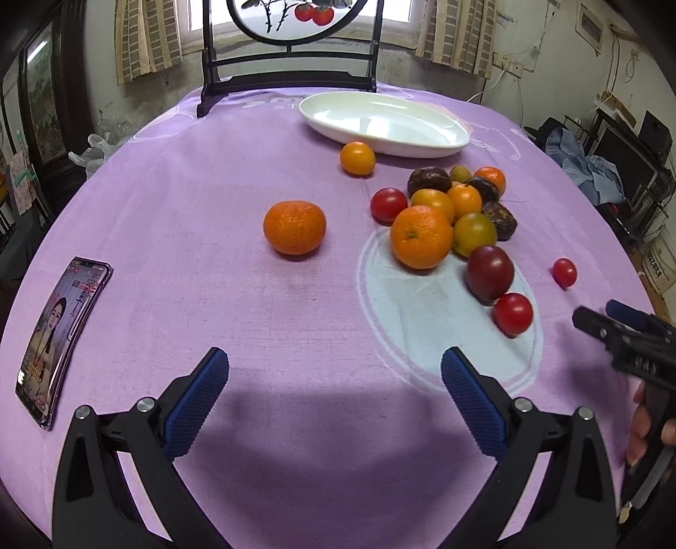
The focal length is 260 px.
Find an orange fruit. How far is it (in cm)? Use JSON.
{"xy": [421, 233], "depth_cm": 16.2}
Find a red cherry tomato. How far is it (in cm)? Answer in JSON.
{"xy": [512, 311], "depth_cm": 14.4}
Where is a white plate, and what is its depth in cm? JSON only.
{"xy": [407, 128], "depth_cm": 35.2}
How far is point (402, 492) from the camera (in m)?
0.098
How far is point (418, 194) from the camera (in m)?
0.200
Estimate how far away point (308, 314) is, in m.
0.160
